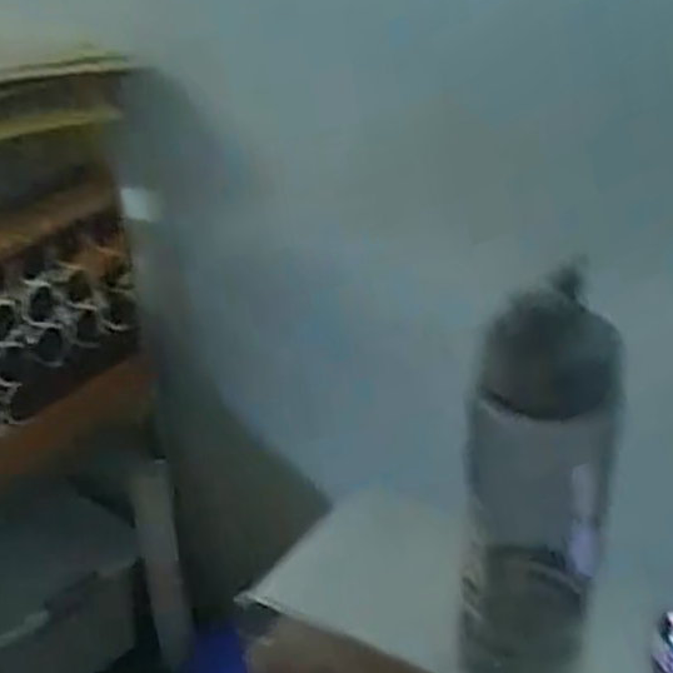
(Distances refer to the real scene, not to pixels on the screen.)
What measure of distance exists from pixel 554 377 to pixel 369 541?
0.868 feet

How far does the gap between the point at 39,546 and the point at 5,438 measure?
353mm

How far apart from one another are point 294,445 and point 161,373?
29.9cm

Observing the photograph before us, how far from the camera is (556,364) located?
0.519 m

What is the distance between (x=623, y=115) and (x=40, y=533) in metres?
1.258

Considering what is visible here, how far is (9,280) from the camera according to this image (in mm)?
1368

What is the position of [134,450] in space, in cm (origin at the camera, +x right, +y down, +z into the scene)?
(-38.1, 21.8, 167.0)

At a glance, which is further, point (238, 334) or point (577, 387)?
point (238, 334)

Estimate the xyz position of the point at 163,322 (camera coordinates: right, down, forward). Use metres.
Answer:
(-0.321, -0.024, 1.656)

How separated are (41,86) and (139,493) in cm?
77.4

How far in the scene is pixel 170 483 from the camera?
1744mm

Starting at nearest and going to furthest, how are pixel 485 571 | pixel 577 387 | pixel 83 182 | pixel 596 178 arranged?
pixel 577 387
pixel 485 571
pixel 596 178
pixel 83 182

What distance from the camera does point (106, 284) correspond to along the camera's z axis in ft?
5.141

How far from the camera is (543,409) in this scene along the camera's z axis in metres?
0.512

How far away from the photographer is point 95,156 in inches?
54.86

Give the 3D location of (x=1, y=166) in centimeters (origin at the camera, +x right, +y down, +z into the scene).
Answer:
(-47.9, -24.0, 130.1)

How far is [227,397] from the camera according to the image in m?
1.739

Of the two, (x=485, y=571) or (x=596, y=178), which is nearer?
(x=485, y=571)

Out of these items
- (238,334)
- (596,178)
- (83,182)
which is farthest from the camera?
(238,334)

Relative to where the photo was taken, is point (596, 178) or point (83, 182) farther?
point (83, 182)

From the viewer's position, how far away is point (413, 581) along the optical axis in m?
0.707

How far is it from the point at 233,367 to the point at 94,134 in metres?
0.521

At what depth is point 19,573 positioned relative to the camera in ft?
5.643
